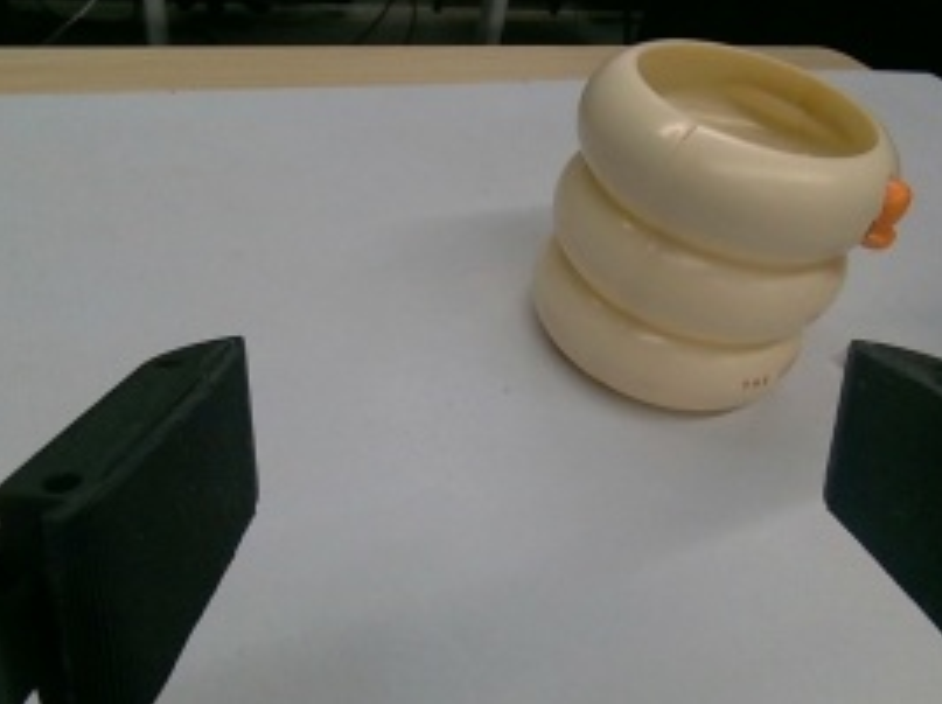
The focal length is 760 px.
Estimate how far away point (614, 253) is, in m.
0.240
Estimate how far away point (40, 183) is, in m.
0.295
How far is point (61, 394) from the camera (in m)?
0.226
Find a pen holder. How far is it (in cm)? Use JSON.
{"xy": [726, 187], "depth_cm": 21.0}
